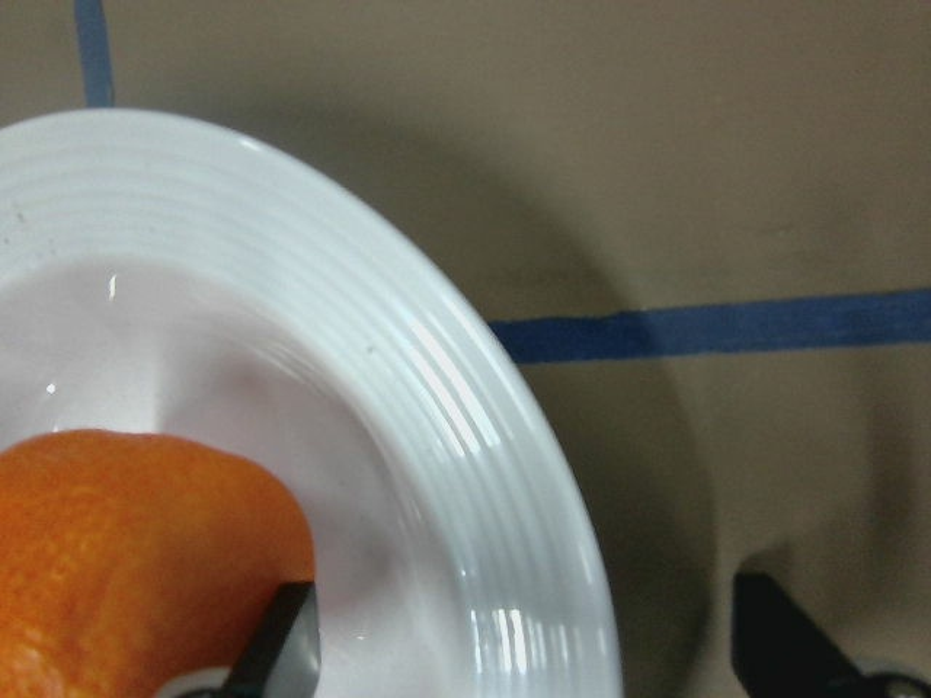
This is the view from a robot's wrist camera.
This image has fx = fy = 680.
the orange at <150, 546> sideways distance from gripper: left 68 mm
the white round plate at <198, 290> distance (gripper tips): 100 mm
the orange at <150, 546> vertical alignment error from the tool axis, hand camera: up 27 mm
